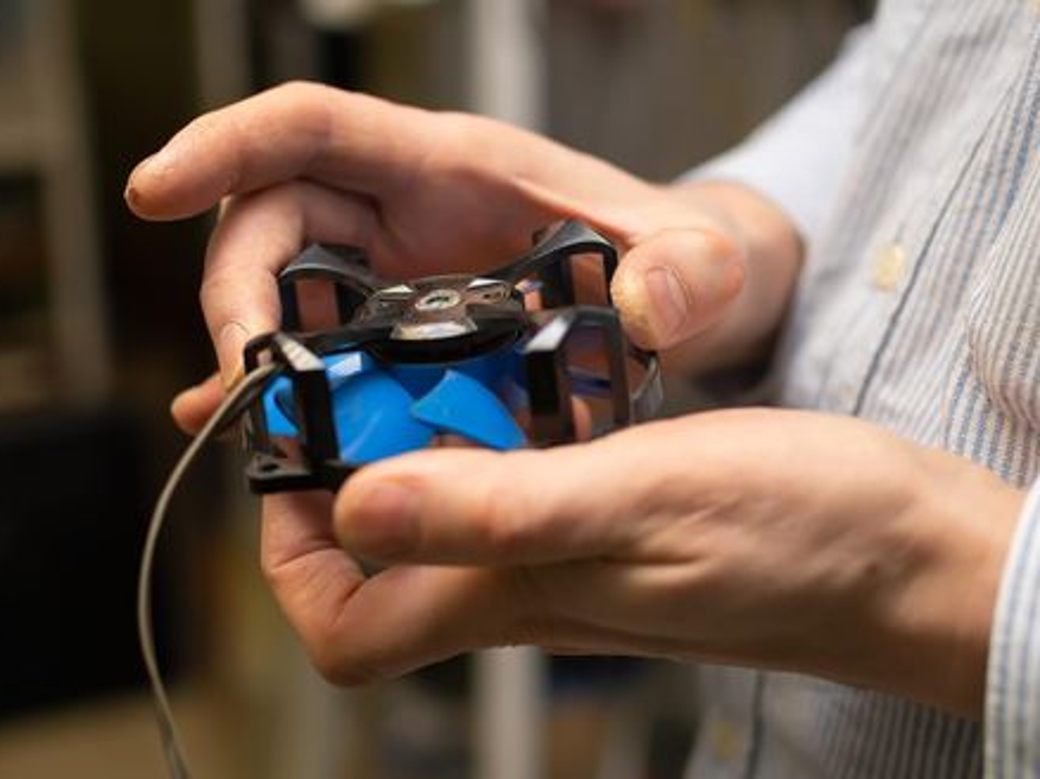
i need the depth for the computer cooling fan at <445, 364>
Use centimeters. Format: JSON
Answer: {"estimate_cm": 40.1}
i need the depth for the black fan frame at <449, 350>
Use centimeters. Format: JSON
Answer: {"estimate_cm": 40.0}
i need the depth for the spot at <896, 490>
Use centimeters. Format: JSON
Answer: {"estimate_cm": 36.6}
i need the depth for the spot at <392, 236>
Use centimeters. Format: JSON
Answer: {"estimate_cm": 49.7}
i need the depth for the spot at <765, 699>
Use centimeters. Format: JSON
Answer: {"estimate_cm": 48.9}
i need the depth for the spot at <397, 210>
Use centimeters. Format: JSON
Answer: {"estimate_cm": 49.3}
